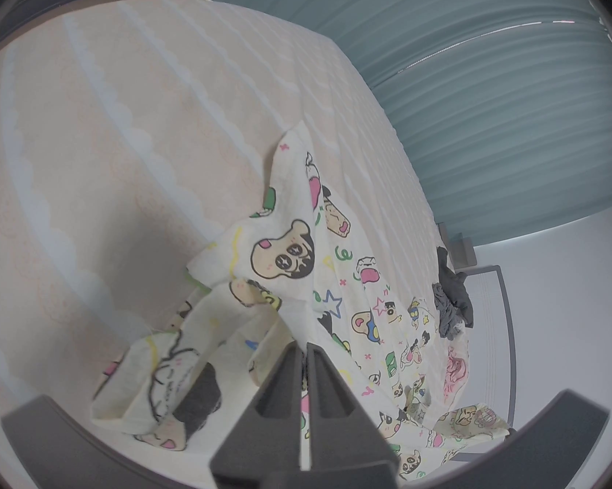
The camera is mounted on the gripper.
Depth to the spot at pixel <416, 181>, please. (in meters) Around 0.931 m.
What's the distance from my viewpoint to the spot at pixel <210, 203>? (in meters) 0.124 m from the camera.
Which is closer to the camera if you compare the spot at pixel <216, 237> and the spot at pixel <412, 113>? The spot at pixel <216, 237> is in front.
